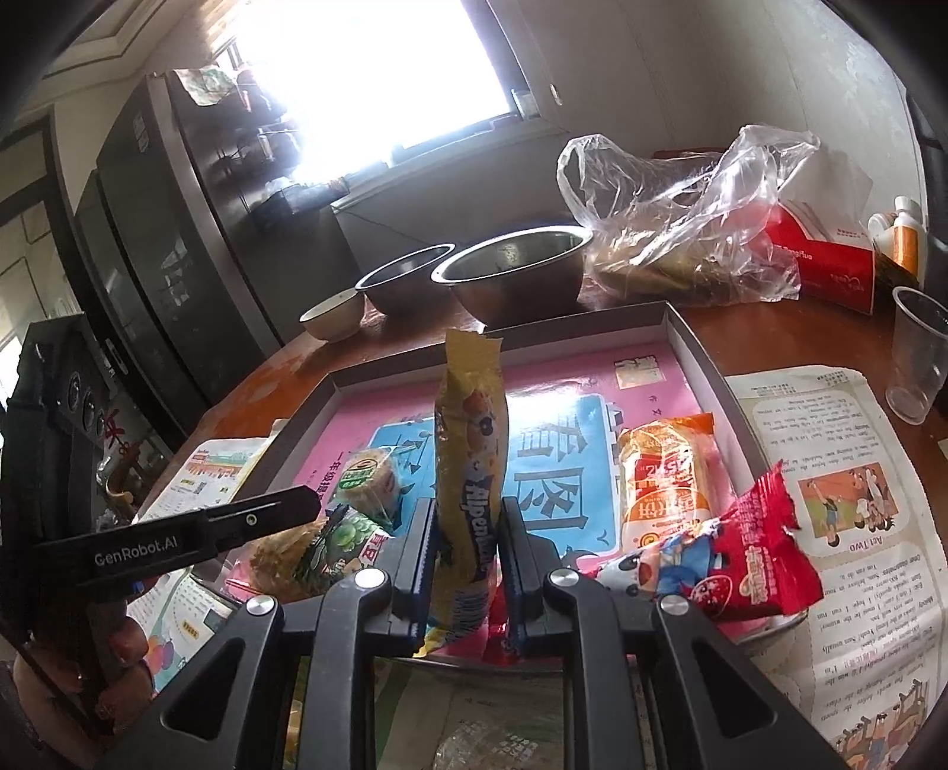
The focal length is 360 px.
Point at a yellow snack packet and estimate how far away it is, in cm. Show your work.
Pixel: (472, 399)
Opposite edges: (436, 491), (501, 494)
Span in the image = sqrt((501 - 436)^2 + (494 - 491)^2) = 65 px
Physical span: about 1.8 cm
Depth = focal length * physical span / span in the image = 360 * 1.8 / 65 = 10.0 cm
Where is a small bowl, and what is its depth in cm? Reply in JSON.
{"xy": [333, 319], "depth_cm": 49.9}
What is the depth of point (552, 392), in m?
0.239
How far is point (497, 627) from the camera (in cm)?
11.3
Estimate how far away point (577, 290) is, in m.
0.331
